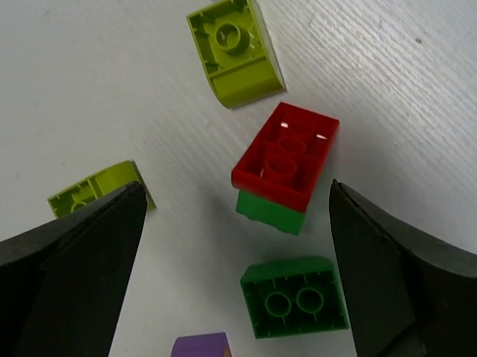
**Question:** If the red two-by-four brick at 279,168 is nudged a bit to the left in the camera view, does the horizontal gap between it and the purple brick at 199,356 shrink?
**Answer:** yes

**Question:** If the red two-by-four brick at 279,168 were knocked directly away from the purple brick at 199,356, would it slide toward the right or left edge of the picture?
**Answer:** right

